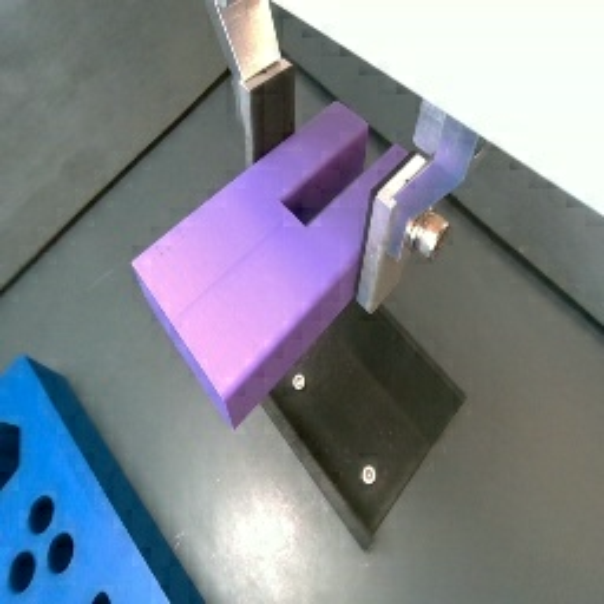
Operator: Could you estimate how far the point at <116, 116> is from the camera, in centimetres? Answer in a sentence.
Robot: The point at <116, 116> appears at a camera distance of 39.3cm.
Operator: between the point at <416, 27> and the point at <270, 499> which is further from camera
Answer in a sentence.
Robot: As for the point at <416, 27> and the point at <270, 499>, the farther away is the point at <270, 499>.
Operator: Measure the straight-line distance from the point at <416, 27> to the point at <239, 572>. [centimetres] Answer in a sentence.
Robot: The point at <416, 27> and the point at <239, 572> sit about 28.2cm from each other.
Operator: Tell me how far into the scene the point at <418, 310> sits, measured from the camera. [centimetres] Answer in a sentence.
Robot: The camera is separated from the point at <418, 310> by 31.9cm.
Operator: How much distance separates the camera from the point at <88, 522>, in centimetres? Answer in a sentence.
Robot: In camera coordinates, the point at <88, 522> has a depth of 24.7cm.
